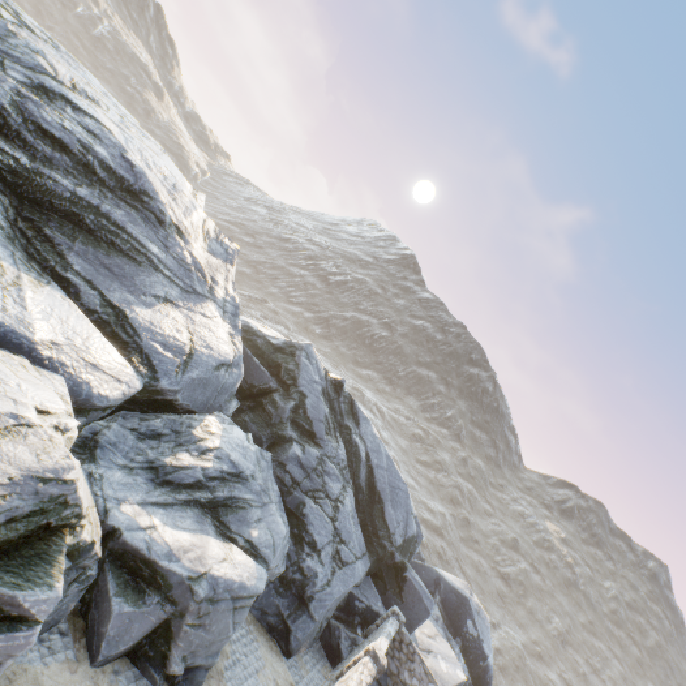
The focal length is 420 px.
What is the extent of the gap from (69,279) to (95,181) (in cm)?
366

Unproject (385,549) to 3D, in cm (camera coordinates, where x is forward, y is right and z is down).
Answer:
(1999, 201, 977)

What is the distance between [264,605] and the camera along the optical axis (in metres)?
14.8

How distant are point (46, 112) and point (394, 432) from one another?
63.1 m

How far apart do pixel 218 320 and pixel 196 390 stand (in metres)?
3.28

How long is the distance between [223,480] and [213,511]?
3.11ft

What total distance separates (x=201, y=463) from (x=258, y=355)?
1018 cm

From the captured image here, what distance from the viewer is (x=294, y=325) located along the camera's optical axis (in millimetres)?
78728

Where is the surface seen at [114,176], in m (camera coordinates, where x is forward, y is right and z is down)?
(12.84, -7.00, -5.10)

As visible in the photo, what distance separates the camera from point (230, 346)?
15075mm

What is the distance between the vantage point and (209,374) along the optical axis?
13.4 metres

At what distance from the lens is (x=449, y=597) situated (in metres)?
25.9

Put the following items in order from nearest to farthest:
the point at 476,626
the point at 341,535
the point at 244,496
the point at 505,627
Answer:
the point at 244,496 < the point at 341,535 < the point at 476,626 < the point at 505,627

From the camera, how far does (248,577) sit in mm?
10969

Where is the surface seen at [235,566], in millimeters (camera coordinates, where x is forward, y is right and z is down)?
(10923, -2745, 5709)

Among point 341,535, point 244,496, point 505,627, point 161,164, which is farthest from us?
point 505,627

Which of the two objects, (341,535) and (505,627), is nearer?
(341,535)

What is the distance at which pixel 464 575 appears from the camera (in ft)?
163

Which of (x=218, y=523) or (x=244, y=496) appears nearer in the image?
(x=218, y=523)

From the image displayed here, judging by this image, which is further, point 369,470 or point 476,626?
point 476,626

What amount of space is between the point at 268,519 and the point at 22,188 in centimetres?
1142

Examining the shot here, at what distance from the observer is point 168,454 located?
464 inches

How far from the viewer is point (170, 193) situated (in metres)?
15.7
